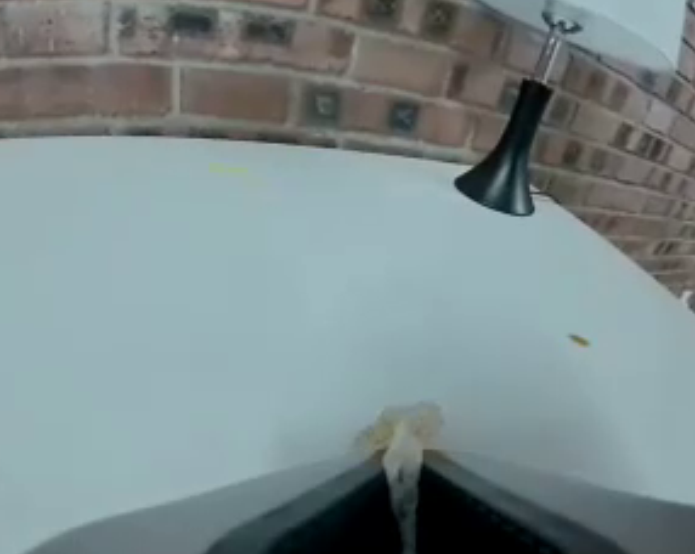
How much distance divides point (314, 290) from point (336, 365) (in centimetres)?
5.5

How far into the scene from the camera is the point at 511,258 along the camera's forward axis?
0.284 metres

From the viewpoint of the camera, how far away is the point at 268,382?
15.5cm

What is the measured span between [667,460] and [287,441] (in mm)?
191

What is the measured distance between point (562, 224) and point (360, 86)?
11.05 inches

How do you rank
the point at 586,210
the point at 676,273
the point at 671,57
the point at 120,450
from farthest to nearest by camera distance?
1. the point at 676,273
2. the point at 586,210
3. the point at 671,57
4. the point at 120,450

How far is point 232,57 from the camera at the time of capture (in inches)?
13.19

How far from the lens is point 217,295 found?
0.192m

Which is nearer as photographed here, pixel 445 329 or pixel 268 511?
pixel 268 511

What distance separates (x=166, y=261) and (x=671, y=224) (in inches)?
44.70

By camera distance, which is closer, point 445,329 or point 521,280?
point 445,329

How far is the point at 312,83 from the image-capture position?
0.373m

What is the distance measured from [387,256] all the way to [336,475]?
0.572 ft

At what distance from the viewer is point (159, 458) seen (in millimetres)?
119

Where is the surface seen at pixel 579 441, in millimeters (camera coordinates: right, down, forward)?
(110, 81, 149)

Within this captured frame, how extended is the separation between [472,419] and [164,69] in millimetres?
400

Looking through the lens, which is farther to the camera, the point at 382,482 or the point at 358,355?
the point at 358,355

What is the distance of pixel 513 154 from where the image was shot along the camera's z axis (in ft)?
1.156

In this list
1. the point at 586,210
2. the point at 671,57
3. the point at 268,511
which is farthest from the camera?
the point at 586,210

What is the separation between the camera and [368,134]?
427 millimetres

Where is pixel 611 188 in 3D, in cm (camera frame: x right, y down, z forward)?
(52.0, -17.7, 60.8)

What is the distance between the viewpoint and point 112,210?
0.780 feet

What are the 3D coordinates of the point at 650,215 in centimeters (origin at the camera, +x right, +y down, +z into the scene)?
(72.4, -14.9, 70.6)
